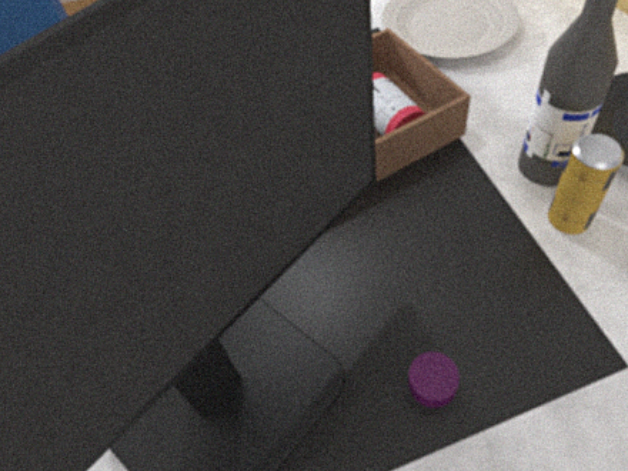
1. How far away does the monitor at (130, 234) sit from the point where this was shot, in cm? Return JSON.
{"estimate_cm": 34.7}
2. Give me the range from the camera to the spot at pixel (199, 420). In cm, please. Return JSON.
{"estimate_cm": 59.0}
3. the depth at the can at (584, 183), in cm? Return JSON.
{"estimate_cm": 59.3}
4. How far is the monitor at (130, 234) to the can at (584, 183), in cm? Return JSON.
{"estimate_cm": 48.9}
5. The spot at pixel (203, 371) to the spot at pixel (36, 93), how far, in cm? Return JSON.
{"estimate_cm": 34.0}
